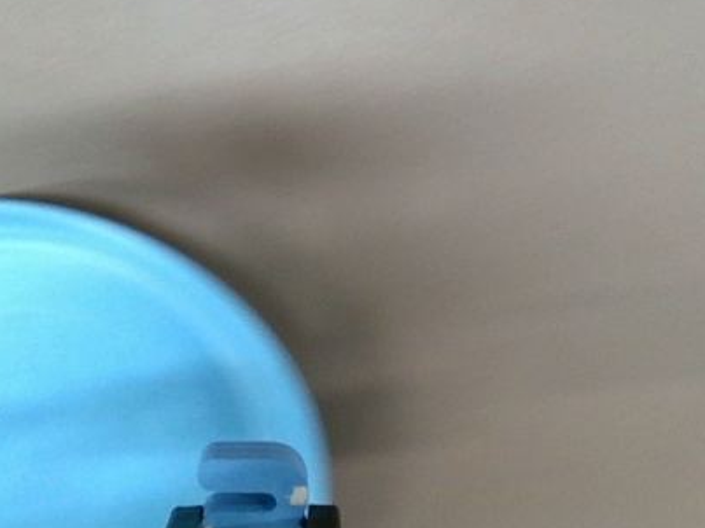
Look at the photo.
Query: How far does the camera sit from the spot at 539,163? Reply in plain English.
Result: The spot at 539,163 has a depth from the camera of 229 millimetres.
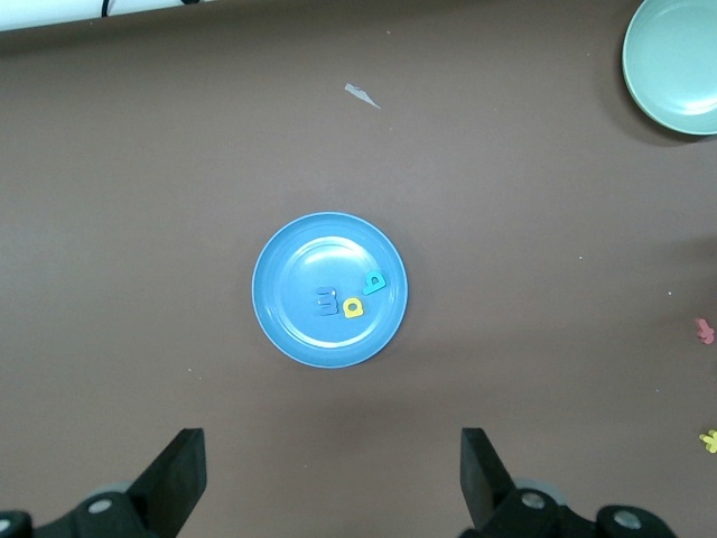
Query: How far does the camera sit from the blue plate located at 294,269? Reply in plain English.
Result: The blue plate located at 294,269 has a depth from the camera of 564 millimetres.
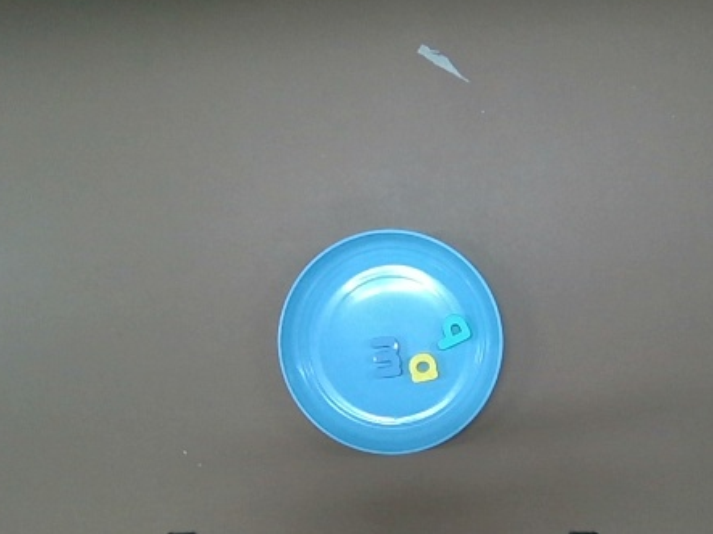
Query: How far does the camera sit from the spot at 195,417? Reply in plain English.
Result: The spot at 195,417 has a depth from the camera of 590 millimetres.
